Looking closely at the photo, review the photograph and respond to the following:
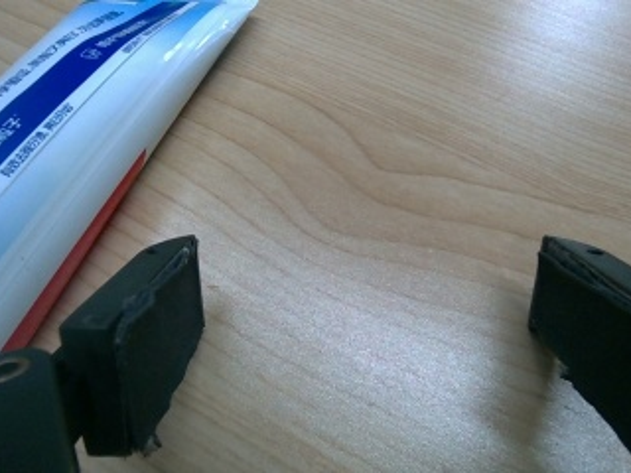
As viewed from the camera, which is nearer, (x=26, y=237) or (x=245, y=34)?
(x=26, y=237)

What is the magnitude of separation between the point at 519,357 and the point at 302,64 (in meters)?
0.114

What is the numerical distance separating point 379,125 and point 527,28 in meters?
0.074

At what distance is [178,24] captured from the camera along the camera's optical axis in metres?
0.134

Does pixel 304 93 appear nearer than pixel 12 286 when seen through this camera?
No

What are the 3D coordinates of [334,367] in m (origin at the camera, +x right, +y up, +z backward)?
(0.004, -0.031, -0.100)

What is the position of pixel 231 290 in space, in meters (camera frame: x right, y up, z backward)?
(-0.021, -0.014, -0.110)

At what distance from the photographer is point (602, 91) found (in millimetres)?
138

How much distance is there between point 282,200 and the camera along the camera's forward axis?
0.122 metres

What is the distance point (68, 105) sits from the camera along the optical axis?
4.14 inches

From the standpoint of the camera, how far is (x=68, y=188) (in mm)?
99

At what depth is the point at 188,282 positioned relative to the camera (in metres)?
0.084

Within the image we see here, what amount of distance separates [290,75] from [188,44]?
3.4 cm

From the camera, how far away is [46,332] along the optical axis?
10.4 centimetres

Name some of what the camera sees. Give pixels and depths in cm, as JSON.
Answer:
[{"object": "blue-and-white toothpaste tube", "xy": [20, 168], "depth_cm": 9.4}]

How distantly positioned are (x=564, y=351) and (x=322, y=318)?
5.3cm

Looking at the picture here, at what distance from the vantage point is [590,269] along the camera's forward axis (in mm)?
70

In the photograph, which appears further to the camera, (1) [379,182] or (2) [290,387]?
(1) [379,182]
